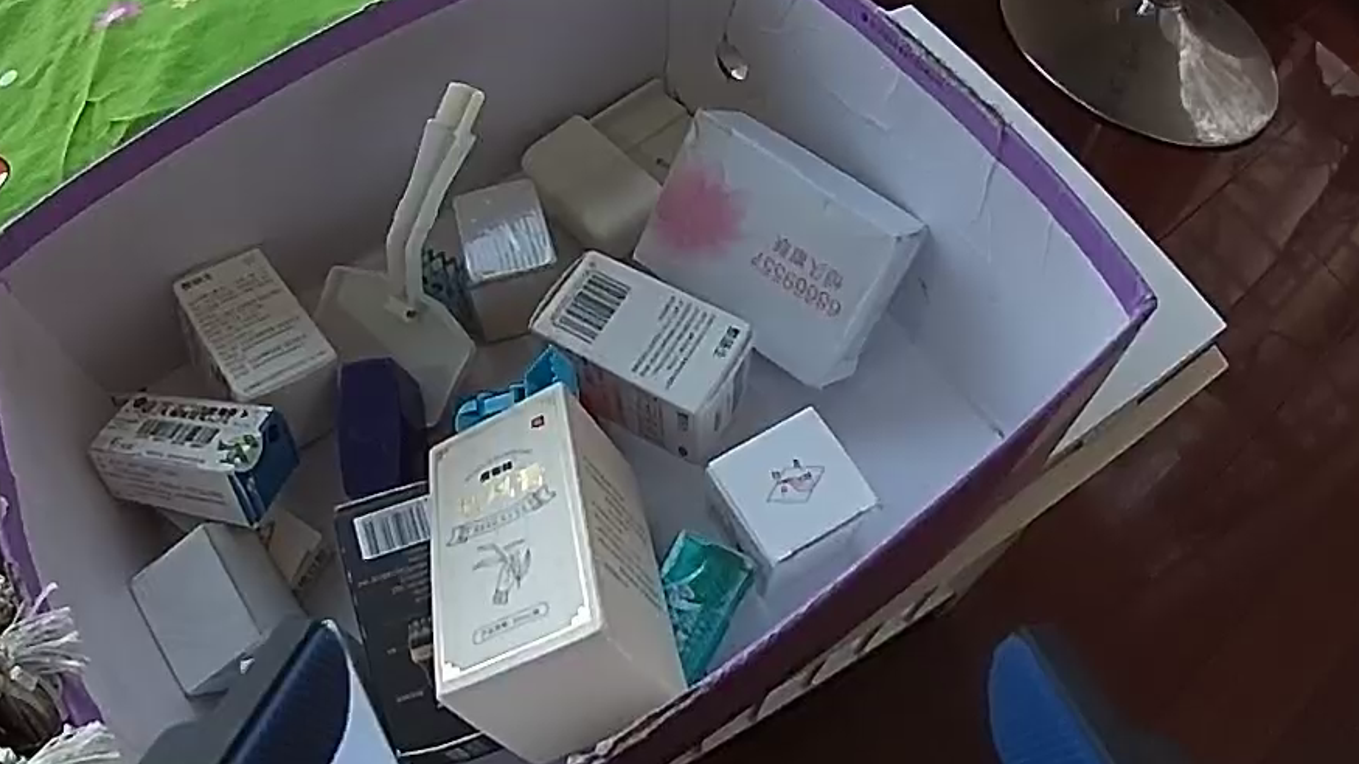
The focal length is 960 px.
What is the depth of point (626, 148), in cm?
41.9
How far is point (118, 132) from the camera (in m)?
0.296
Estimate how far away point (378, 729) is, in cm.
26.2
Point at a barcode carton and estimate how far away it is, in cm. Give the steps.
Location: (648, 333)
Edges: (540, 305), (735, 398)
Size in pixels = sqrt((735 - 540)**2 + (398 - 305)**2) = 216 px
Real size ~ 7.5 cm
Distance = focal length * real size / size in pixels = 960 * 7.5 / 216 = 33.3 cm
